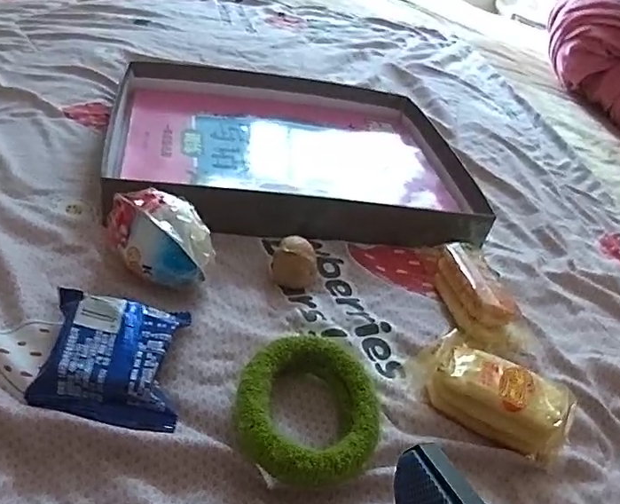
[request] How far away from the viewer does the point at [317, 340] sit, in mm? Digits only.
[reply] 275
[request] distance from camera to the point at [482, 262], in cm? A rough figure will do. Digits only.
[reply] 38
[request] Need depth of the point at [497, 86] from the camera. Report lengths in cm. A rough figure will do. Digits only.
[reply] 82
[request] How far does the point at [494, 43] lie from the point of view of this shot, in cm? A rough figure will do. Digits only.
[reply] 120
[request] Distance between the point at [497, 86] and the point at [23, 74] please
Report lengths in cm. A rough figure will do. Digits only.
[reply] 69
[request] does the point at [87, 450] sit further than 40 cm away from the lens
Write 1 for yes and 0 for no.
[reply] 0
